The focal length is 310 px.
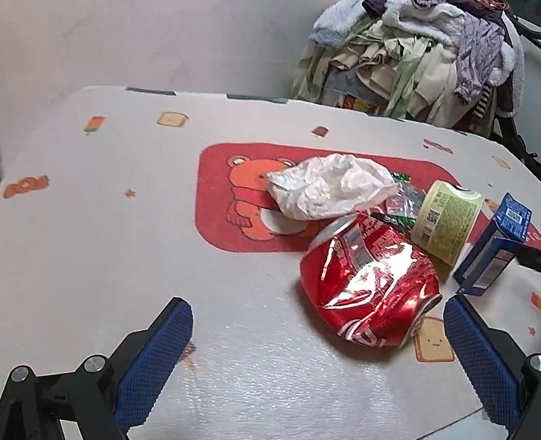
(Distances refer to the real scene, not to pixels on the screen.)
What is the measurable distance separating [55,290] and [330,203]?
9.57 inches

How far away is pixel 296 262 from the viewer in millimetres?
264

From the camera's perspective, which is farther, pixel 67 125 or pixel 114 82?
pixel 114 82

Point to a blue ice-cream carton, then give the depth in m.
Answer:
[495, 252], 0.220 m

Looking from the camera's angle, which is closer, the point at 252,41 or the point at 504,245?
the point at 504,245

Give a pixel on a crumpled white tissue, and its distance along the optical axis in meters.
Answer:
[331, 194], 0.271 meters

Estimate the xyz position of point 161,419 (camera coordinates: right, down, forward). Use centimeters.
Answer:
(-7.1, 12.1, 15.5)

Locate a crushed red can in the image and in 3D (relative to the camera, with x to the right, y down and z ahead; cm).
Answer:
(369, 283), at (6.9, 4.5, 20.9)

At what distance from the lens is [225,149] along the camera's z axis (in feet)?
1.233

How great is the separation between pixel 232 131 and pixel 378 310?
0.311 m

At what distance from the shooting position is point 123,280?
221 mm

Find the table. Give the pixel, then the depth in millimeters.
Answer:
[90, 237], 242 millimeters

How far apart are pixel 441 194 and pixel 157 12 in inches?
39.93

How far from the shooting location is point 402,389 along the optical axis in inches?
7.37

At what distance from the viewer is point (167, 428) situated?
15.2 cm

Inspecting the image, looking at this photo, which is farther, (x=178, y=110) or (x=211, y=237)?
(x=178, y=110)

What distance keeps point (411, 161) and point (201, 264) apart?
0.354 m

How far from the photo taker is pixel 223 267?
0.249 meters

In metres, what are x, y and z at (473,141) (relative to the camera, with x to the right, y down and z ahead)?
(0.459, -0.180, 0.584)

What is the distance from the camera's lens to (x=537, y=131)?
40.69 inches

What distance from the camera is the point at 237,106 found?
47.4 cm
